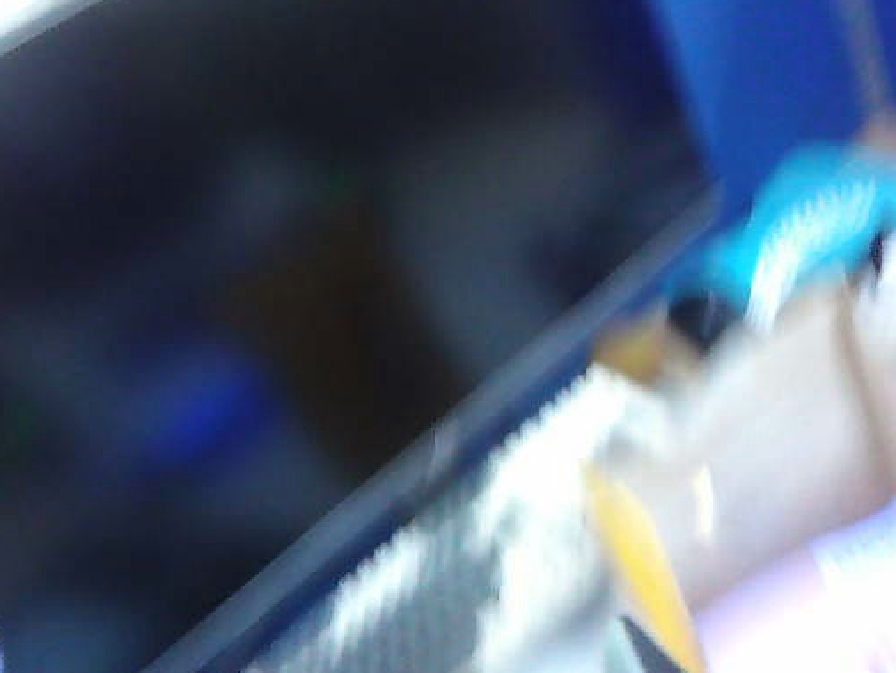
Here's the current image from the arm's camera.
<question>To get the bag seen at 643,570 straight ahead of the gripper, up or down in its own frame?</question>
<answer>down</answer>
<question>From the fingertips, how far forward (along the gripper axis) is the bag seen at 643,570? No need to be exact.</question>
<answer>approx. 160 mm</answer>
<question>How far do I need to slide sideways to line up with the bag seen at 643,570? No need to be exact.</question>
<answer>112 mm to the right</answer>
